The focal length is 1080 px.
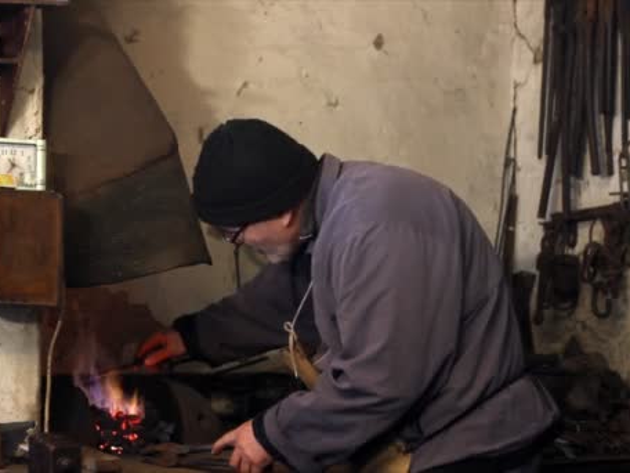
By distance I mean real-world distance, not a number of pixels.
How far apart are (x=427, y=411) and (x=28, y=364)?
1024mm

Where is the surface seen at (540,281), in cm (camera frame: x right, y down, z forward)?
(82, 16, 395)

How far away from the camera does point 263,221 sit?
2.20 meters

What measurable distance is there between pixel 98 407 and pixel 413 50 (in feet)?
5.99

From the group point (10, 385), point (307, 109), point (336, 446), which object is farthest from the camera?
point (307, 109)

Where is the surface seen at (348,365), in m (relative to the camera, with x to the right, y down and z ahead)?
(0.06, 0.25, 2.06)

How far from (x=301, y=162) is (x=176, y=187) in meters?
0.78

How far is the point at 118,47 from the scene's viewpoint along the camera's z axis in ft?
9.76

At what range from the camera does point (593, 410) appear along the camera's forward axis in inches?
132

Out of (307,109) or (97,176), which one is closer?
(97,176)

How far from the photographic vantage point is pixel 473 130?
4050 mm

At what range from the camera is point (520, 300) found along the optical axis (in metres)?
3.99

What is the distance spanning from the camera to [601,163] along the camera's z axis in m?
3.75

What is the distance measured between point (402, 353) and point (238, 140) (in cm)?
53

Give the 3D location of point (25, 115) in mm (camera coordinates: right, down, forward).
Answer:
(-703, -294, 2588)

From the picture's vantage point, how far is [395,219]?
2.06m

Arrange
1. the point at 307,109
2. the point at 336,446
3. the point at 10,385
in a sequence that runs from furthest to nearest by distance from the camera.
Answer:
the point at 307,109 → the point at 10,385 → the point at 336,446

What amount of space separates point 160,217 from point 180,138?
67 centimetres

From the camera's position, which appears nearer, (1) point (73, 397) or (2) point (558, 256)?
(1) point (73, 397)

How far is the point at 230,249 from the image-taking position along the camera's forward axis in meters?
3.56

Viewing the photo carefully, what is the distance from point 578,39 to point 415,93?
0.60 meters

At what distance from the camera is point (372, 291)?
2023 millimetres

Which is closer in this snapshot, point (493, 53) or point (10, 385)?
point (10, 385)
